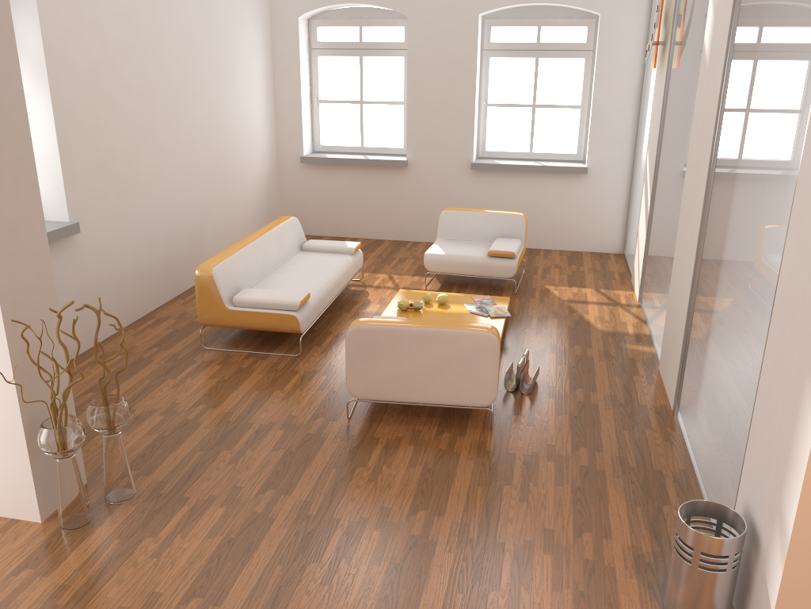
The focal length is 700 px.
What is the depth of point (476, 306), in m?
5.971
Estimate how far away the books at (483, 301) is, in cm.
612.6
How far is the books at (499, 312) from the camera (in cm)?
583.0
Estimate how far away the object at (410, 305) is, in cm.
590.6
